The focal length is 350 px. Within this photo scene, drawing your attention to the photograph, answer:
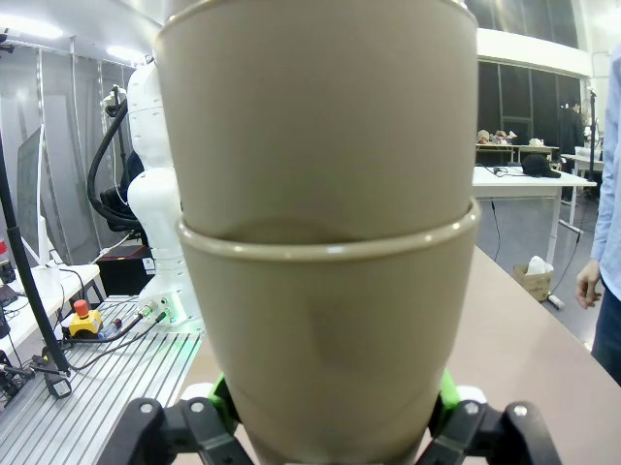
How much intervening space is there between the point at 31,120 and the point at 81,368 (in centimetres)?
354.6

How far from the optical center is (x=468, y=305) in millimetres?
579

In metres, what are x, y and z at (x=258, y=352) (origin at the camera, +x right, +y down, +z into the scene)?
(-0.011, 0.022, 0.071)

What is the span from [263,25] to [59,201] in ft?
14.548

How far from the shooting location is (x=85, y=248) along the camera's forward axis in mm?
3903

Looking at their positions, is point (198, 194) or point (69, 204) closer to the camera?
point (198, 194)

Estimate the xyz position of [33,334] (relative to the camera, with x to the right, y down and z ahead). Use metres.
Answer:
(-0.756, 0.240, 0.711)

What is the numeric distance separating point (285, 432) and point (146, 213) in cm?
72.6

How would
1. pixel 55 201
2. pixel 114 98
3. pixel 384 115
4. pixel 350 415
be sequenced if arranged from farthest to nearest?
1. pixel 55 201
2. pixel 114 98
3. pixel 350 415
4. pixel 384 115

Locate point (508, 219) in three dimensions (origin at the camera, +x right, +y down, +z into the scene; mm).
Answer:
(2587, -359, 3983)

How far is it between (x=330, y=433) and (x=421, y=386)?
0.025m

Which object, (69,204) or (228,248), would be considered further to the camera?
(69,204)

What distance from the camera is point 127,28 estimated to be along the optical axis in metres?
3.362

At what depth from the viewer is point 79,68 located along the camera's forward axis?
333.0cm

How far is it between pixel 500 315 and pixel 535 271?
6.839ft

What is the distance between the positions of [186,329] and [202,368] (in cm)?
37.5

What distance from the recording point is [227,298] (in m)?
0.068

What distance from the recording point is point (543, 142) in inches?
205.20

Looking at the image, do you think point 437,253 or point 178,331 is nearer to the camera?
point 437,253

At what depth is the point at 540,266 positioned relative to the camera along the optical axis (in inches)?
84.52

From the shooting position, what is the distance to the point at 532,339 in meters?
0.454

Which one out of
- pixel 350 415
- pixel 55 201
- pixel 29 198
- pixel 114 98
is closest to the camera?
pixel 350 415

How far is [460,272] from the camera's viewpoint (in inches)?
2.71
